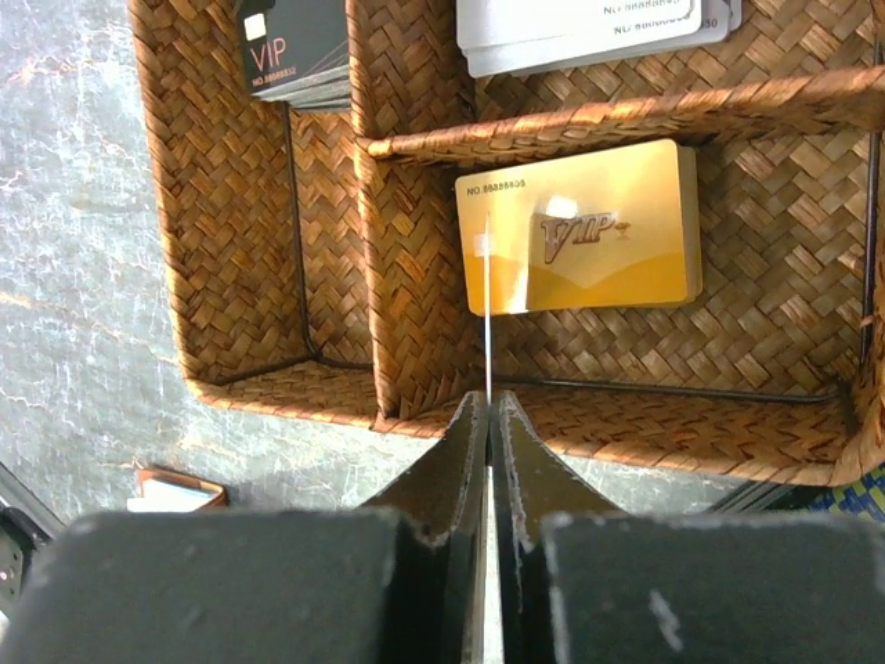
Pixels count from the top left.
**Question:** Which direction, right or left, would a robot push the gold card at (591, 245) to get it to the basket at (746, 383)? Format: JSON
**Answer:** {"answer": "right"}

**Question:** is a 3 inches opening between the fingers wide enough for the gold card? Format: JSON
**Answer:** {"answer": true}

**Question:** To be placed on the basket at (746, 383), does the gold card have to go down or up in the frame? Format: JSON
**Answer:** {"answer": "down"}

